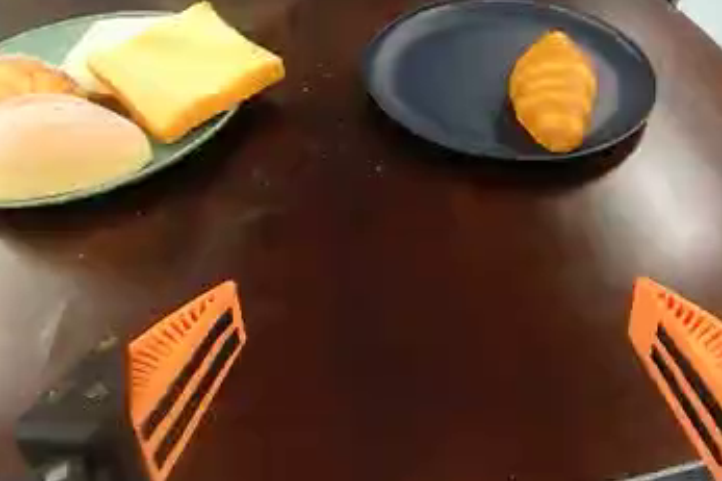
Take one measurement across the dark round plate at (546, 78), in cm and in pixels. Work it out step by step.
Actual size: about 25.3 cm
Edge pixels: (365, 78), (654, 78)
Size in the image = 654 - 365 = 289 px
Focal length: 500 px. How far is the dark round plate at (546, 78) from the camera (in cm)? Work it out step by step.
Distance = focal length * actual size / size in the image = 500 * 25.3 / 289 = 43.8 cm
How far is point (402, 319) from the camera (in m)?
0.29
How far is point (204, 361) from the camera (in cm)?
15.2
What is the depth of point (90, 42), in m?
0.44
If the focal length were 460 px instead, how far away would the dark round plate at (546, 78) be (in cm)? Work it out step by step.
Distance = focal length * actual size / size in the image = 460 * 25.3 / 289 = 40.3 cm
